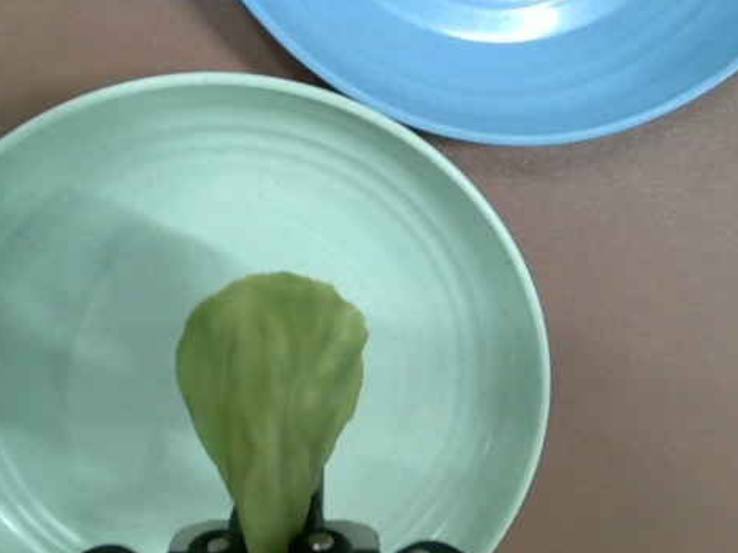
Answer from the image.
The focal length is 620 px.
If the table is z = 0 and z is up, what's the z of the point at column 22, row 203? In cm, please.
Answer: 1.5 centimetres
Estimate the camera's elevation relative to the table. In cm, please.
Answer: 19.7 centimetres
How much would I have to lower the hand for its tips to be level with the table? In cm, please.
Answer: 5.1 centimetres
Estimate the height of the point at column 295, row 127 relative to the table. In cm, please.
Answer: 2.2 centimetres
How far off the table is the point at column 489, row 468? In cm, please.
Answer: 2.4 centimetres
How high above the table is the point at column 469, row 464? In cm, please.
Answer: 2.1 centimetres
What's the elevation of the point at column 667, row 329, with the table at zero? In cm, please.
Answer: 0.0 centimetres
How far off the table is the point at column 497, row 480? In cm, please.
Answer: 2.7 centimetres
